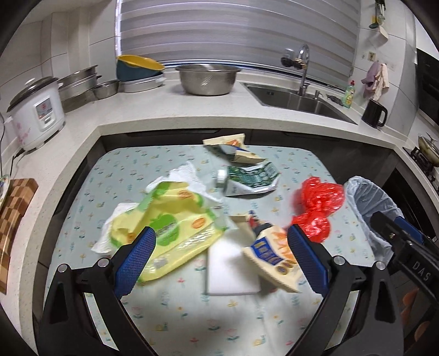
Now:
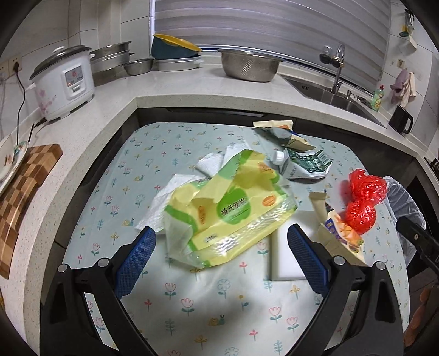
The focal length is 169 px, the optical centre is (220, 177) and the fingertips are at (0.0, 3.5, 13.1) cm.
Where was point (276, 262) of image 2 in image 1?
[207, 279]
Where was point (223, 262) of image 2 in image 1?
[155, 278]
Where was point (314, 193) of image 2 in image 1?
[236, 217]
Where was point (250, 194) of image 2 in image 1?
[180, 217]
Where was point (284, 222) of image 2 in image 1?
[214, 242]
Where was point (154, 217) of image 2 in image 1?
[102, 241]
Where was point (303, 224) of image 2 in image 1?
[236, 243]
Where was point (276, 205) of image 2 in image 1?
[205, 227]
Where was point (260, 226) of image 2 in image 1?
[188, 247]
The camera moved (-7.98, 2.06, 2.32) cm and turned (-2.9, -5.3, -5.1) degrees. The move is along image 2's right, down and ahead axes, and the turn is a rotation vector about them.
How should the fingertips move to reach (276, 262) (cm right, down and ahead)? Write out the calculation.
Match in image 1: (207, 279)
Lens distortion: too large to triangulate
Depth: about 18.3 cm
Right of the camera: about 7.0 cm
Down from the camera: about 10.6 cm
Offset = (right, down, depth) - fingertips = (7.0, 10.6, 18.3) - (0.0, 3.5, 13.1) = (7.0, 7.1, 5.2) cm
Between the fingers? no
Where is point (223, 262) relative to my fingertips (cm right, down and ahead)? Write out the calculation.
Match in image 1: (155, 278)
Lens distortion: too large to triangulate
Depth: about 16.3 cm
Right of the camera: about 0.4 cm
Down from the camera: about 9.0 cm
Offset = (right, down, depth) - fingertips = (0.4, 9.0, 16.3) - (0.0, 3.5, 13.1) = (0.4, 5.5, 3.2) cm
Between the fingers? no
